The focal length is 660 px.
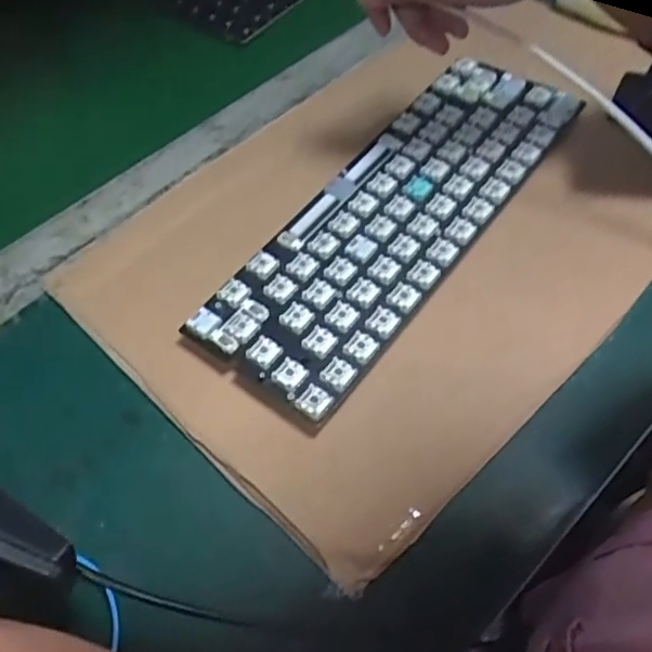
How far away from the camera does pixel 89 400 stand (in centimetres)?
34.3

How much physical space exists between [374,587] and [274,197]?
24.8 cm

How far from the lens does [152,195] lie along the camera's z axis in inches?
16.63

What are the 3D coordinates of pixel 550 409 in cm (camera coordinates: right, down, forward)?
(11.2, 4.2, 32.8)

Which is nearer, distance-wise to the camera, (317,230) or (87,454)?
(87,454)

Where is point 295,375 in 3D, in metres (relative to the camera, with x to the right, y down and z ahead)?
(-0.015, 0.024, 0.323)

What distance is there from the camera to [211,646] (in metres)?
0.273

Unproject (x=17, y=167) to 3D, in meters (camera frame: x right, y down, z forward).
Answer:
(-0.383, -0.197, 0.819)

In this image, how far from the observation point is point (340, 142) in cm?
44.2

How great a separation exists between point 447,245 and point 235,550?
193 mm

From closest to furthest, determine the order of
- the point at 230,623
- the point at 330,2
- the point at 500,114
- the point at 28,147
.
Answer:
the point at 230,623
the point at 500,114
the point at 330,2
the point at 28,147

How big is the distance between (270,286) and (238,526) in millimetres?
125

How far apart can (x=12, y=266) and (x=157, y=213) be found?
3.60 inches

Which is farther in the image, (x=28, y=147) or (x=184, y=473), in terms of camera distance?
(x=28, y=147)

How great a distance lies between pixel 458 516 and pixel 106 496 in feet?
0.547

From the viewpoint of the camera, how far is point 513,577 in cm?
28.5

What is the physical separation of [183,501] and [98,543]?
0.042 m

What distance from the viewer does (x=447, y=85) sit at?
0.441m

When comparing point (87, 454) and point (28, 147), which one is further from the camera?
point (28, 147)

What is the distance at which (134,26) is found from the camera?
1.712 ft

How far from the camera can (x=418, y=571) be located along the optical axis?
0.944 feet

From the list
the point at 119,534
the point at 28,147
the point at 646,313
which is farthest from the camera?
the point at 28,147

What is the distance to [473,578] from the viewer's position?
286mm
